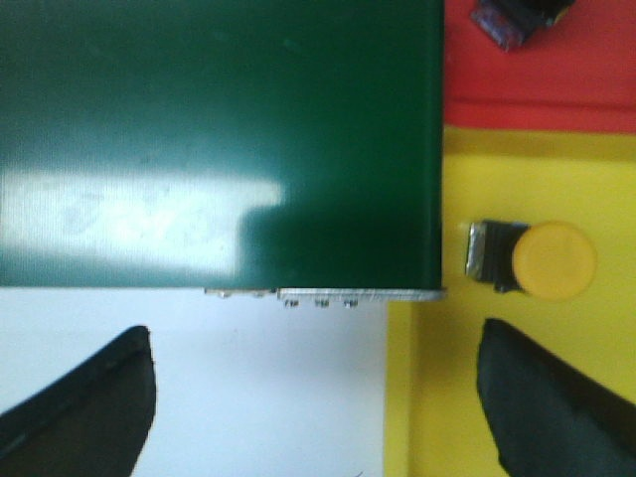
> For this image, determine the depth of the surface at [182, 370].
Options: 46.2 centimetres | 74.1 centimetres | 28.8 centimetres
28.8 centimetres
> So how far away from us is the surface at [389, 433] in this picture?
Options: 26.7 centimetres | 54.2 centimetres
26.7 centimetres
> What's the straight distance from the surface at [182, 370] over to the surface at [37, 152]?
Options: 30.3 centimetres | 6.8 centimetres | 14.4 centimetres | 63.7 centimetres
14.4 centimetres
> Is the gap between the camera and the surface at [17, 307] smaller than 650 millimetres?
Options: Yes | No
Yes
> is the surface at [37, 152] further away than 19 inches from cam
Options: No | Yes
No
